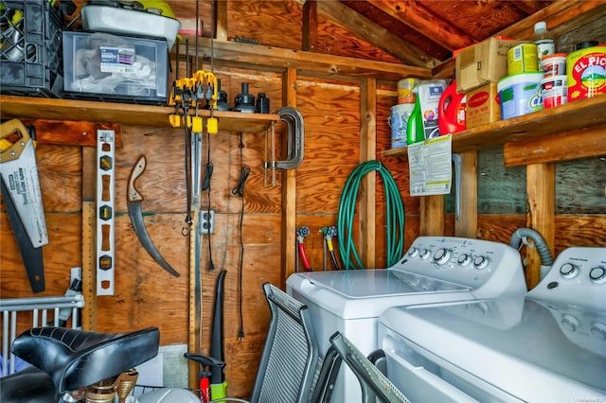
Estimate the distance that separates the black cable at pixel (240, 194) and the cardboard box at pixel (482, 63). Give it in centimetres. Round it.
Roughly 109 cm

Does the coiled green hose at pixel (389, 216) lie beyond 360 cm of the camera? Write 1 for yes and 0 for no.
0

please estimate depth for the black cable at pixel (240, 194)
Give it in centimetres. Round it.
Roughly 220 cm

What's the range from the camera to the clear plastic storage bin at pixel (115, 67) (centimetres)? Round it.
Roughly 177 cm

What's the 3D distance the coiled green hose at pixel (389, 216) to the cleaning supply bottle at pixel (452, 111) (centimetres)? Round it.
Roughly 62 cm

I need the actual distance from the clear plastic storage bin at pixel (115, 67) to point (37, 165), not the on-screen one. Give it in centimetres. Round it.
Roughly 55 cm

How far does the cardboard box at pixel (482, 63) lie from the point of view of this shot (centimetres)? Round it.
Roughly 175 cm

